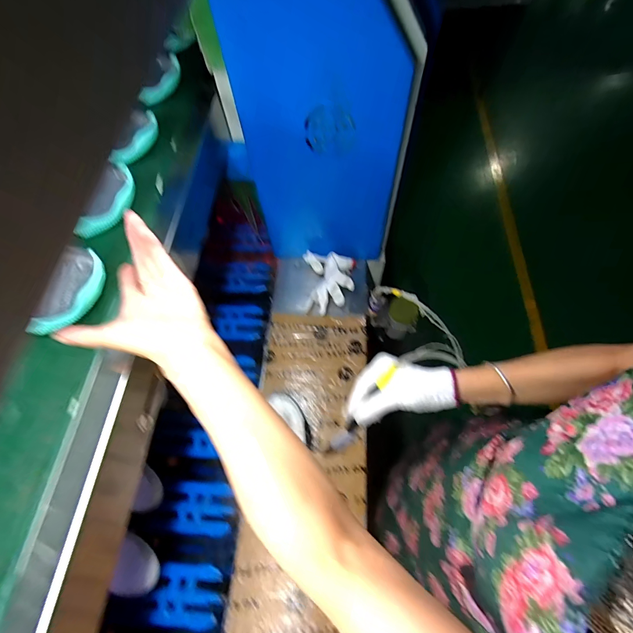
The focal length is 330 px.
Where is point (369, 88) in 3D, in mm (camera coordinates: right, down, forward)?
(87, -366, 544)

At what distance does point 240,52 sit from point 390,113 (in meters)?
0.256

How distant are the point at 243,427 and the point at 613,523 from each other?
10.21 inches

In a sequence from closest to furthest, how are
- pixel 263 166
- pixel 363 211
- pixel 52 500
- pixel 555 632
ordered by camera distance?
pixel 555 632, pixel 52 500, pixel 263 166, pixel 363 211

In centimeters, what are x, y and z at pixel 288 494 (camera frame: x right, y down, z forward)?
(-2.3, 14.8, 26.5)

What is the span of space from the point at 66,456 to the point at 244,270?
667 millimetres

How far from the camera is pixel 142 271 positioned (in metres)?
0.355

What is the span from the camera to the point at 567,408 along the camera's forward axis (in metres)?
0.260

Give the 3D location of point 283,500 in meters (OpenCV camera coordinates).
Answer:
(-0.027, 0.152, 0.263)

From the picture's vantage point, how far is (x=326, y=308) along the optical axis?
2.657 ft

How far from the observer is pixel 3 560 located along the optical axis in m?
0.279

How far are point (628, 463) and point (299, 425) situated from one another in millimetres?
530

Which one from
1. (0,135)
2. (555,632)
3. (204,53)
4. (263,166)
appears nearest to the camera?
(555,632)

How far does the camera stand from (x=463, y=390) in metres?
0.424

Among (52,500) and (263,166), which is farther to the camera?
(263,166)

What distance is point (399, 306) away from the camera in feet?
2.674

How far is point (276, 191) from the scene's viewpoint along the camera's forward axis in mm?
711

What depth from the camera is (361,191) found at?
74.5 cm

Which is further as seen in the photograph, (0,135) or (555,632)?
(0,135)

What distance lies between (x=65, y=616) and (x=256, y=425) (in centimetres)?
63.5

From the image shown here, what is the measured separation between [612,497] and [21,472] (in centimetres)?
47.4

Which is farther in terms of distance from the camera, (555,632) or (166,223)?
(166,223)

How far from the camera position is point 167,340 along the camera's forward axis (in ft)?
0.997
